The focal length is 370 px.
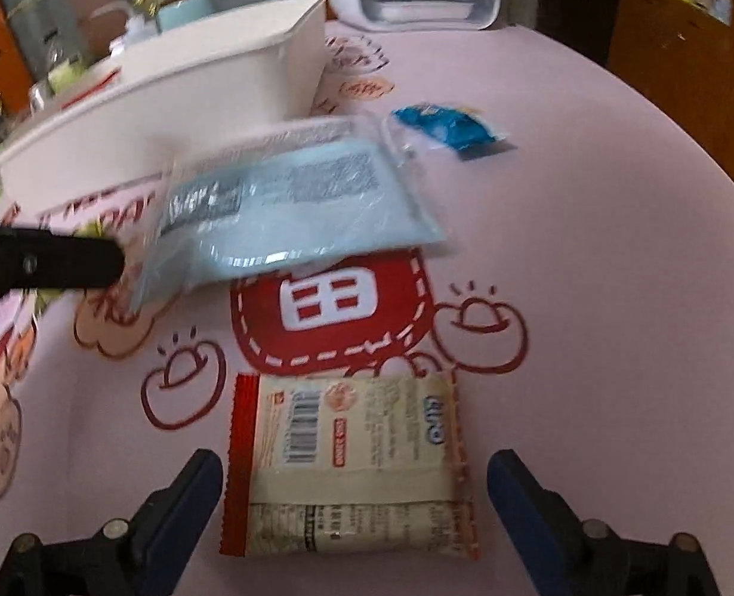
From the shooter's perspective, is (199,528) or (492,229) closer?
(199,528)

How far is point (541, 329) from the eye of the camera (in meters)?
0.145

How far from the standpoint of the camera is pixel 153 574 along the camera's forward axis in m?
0.051

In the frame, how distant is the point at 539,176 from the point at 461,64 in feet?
0.750

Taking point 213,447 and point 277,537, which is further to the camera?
point 213,447

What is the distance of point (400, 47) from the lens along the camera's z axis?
0.386 m

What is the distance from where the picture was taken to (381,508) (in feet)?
0.311

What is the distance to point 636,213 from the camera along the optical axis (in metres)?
0.192

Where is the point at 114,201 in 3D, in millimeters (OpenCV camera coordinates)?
(-194, -83, 229)

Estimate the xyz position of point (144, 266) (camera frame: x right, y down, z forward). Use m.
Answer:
(-0.108, -0.019, 0.155)

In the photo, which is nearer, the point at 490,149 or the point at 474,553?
the point at 474,553

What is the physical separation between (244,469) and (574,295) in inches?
6.33

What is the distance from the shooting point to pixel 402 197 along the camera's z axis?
0.160m

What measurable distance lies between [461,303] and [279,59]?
168 mm

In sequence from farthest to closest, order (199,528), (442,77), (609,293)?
(442,77)
(609,293)
(199,528)

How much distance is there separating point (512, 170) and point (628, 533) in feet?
0.685

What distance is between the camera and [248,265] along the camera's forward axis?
0.150 metres

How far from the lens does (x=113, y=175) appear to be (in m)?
0.225

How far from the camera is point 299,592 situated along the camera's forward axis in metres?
0.090

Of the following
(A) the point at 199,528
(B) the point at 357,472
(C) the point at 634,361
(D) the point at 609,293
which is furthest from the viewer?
(D) the point at 609,293

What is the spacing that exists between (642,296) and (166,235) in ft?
0.798

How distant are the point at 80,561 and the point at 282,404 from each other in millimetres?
85

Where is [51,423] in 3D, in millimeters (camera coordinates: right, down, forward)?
(-164, 58, 127)
